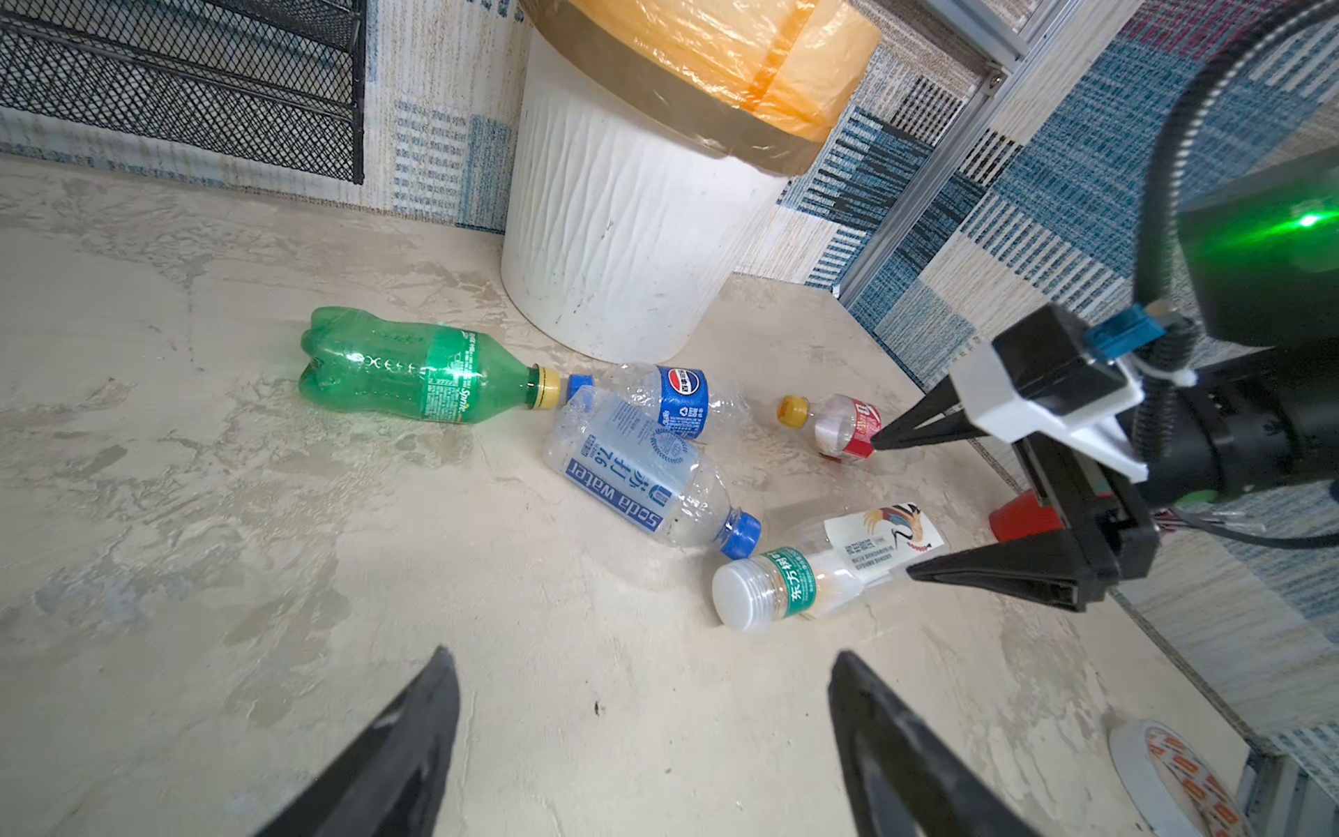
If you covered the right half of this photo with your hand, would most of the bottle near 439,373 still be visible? yes
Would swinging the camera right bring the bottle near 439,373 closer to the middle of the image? no
